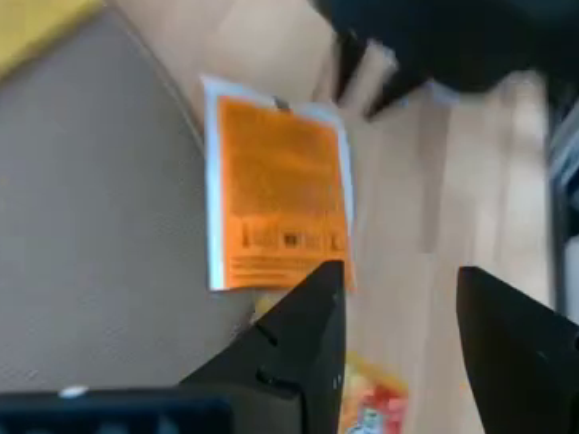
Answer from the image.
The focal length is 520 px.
Along the gripper's pointing direction, would the orange packet at [278, 190] lie beyond a 20 centimeters advance?
1. No
2. Yes
1
Which way is the orange packet at [278, 190] from the fingertips, left or right, and how far?
1. left: 4.2 centimeters
2. right: 4.2 centimeters
1
